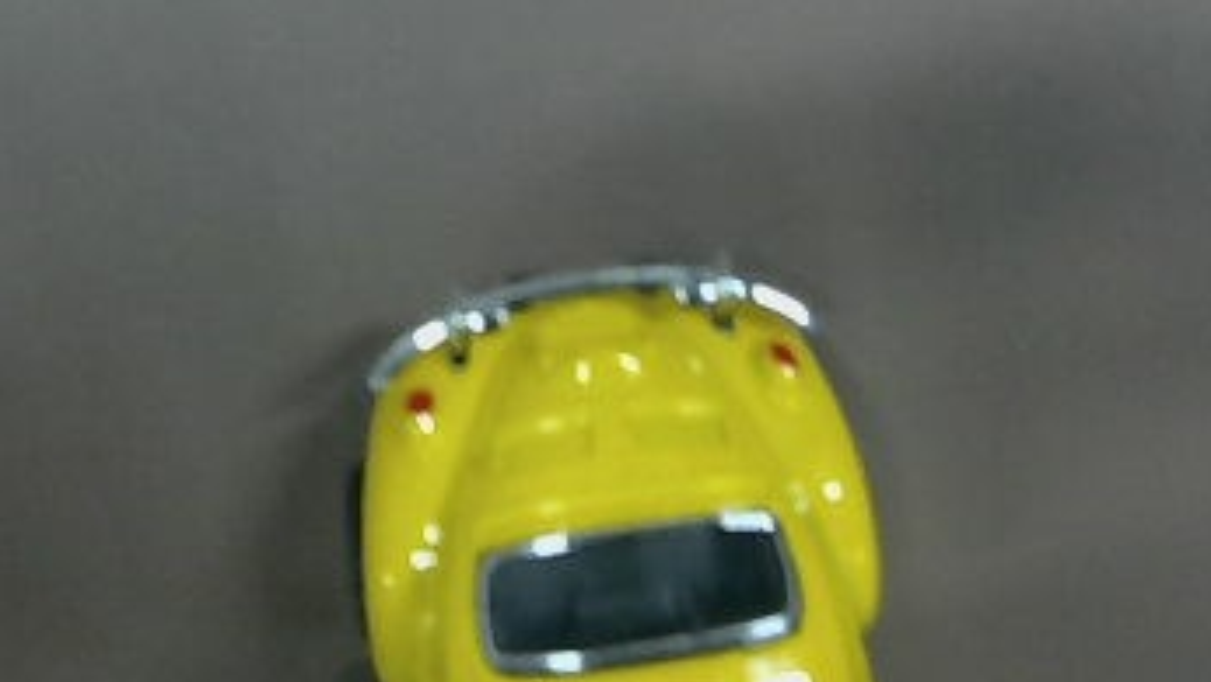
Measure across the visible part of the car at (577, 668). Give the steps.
Physical size ≈ 4.2 cm
Opposite edges: (381, 681), (866, 649)
Size in pixels = √((866 − 381)² + (681 − 649)²) = 486 px
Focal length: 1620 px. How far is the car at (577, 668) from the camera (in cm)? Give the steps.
Depth = focal length × physical size / size in pixels = 1620 × 4.2 / 486 = 14.0 cm
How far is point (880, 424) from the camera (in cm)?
17.0
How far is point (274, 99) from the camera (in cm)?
15.7
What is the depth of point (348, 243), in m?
0.161
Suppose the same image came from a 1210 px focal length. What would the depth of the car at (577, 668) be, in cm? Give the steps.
Depth = focal length × physical size / size in pixels = 1210 × 4.2 / 486 = 10.5 cm
